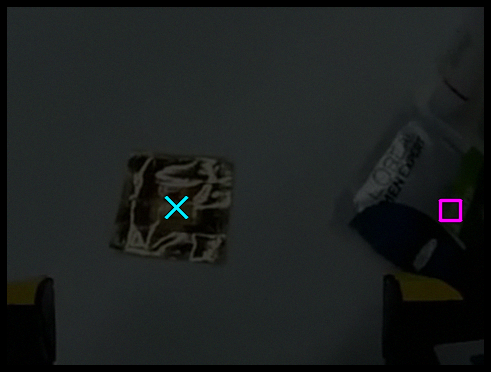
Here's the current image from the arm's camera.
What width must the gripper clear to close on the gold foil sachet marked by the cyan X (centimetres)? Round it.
6
